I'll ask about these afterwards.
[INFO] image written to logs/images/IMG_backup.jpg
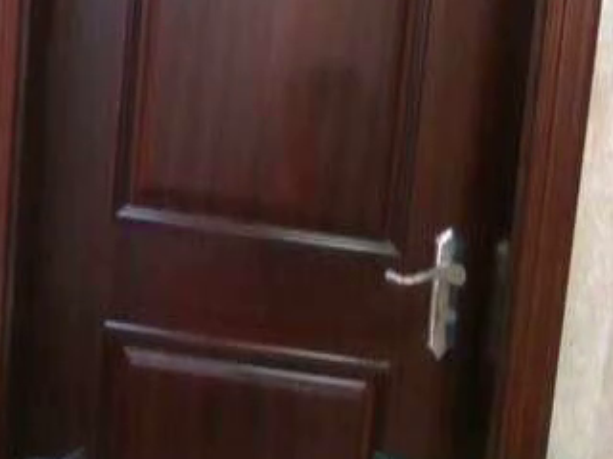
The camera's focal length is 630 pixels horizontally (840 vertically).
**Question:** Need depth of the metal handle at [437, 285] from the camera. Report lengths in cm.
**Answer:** 89

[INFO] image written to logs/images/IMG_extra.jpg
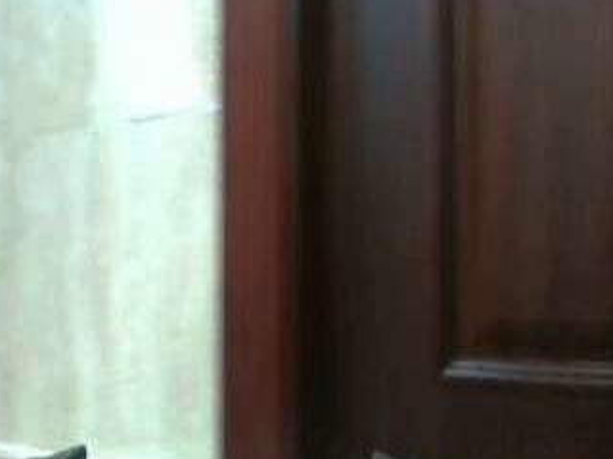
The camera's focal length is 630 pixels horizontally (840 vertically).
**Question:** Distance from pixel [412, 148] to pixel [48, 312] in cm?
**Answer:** 38

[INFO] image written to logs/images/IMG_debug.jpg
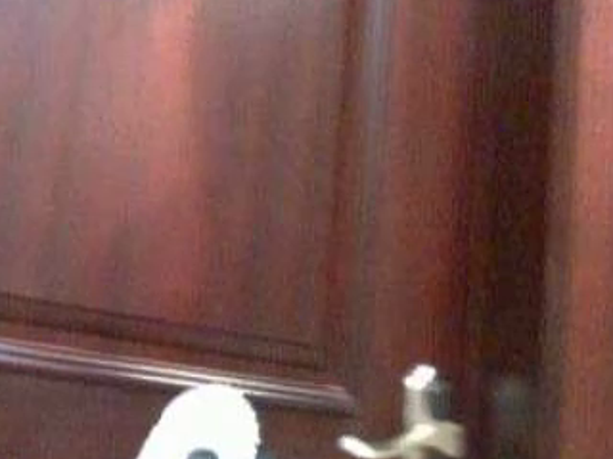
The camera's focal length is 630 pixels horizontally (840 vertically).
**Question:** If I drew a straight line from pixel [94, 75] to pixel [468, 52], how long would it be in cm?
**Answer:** 35

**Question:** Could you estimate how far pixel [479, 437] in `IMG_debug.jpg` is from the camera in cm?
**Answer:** 57

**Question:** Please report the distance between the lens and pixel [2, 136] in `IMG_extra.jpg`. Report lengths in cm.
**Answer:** 65

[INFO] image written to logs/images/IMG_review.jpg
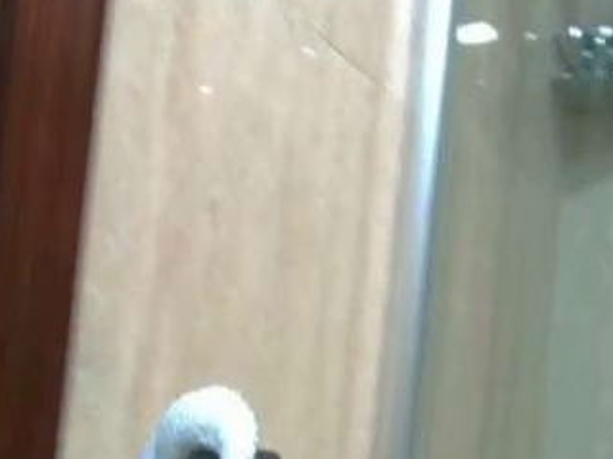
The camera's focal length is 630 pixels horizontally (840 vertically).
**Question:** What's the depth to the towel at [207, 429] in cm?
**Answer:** 17

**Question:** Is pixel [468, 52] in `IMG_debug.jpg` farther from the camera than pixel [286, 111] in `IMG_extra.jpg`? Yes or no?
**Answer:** Yes

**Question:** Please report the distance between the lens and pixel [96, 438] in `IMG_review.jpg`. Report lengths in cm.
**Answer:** 40

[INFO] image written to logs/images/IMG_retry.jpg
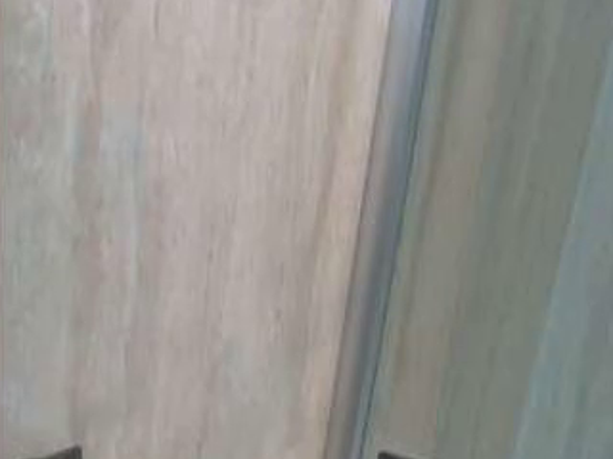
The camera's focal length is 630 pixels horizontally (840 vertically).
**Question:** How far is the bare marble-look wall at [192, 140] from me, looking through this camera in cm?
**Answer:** 53

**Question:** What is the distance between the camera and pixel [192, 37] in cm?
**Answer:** 50

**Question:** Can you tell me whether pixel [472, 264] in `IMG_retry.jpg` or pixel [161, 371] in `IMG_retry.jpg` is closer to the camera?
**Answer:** pixel [161, 371] in `IMG_retry.jpg`

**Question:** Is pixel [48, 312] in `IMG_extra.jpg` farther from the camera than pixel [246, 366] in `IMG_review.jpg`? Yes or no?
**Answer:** Yes

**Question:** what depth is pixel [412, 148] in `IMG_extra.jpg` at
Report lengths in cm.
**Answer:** 60

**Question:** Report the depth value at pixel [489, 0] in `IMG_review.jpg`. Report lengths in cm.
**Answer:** 80

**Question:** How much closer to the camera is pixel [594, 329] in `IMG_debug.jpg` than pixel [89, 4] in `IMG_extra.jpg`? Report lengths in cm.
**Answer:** 11

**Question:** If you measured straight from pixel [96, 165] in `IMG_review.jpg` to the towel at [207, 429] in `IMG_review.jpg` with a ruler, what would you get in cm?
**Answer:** 26

